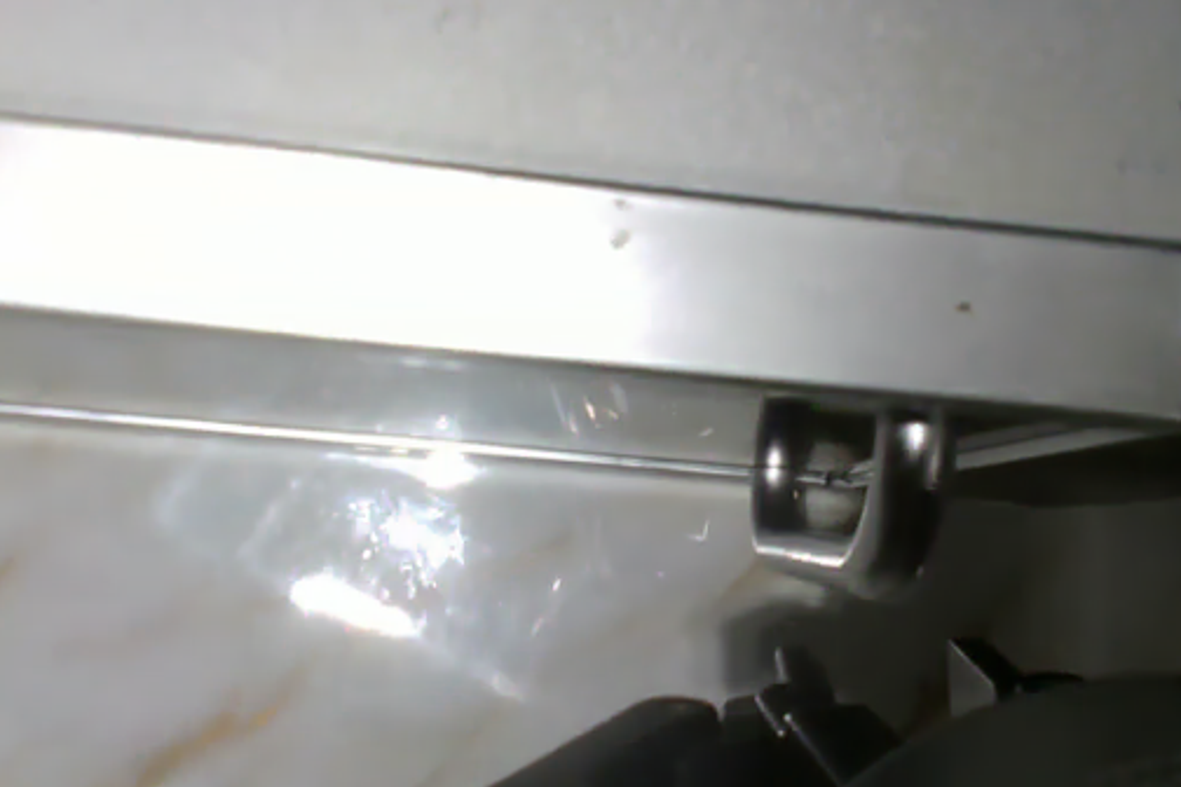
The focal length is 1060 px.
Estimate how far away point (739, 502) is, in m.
0.410
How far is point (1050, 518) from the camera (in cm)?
42.3
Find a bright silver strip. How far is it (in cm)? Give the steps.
Pixel: (108, 223)
Endpoints: (552, 358), (571, 186)
Size in the image = sqrt((571 - 552)^2 + (358 - 186)^2) = 173 px
Actual size ≈ 2.3 cm
Depth = focal length * actual size / size in the image = 1060 * 2.3 / 173 = 14.1 cm
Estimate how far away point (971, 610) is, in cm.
41.6
